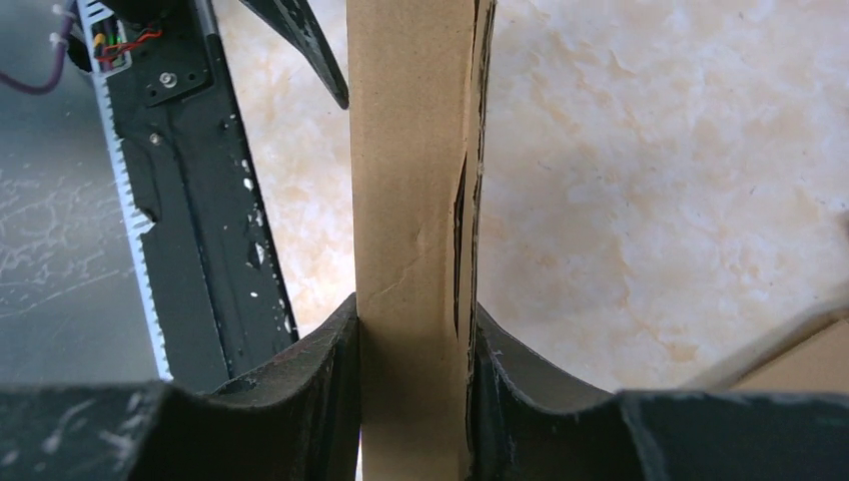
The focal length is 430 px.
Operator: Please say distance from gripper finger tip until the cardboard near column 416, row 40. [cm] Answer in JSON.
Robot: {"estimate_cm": 8}
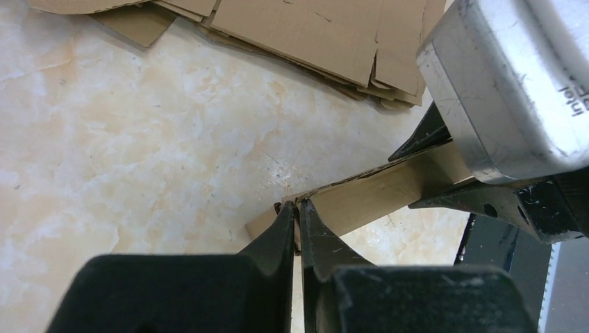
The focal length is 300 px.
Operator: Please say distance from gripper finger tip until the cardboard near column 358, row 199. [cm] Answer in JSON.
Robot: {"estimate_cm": 4}
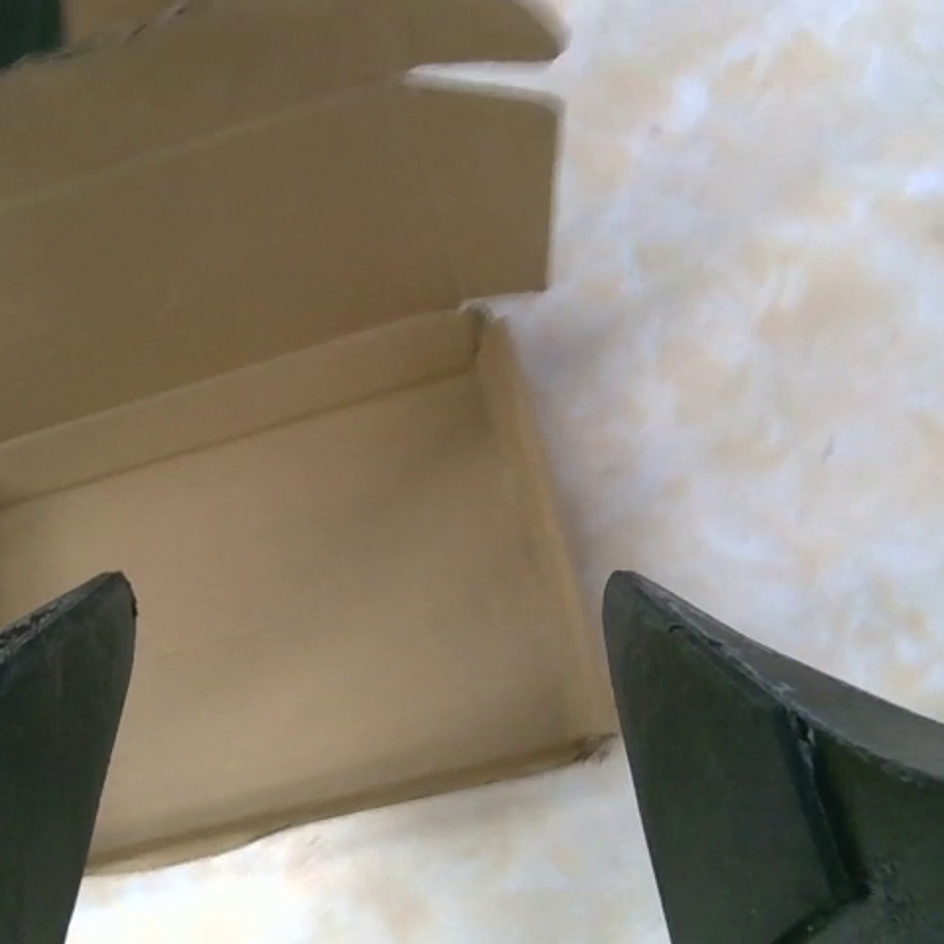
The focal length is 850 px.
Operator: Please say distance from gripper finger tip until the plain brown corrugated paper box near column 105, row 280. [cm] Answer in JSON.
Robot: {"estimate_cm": 10}
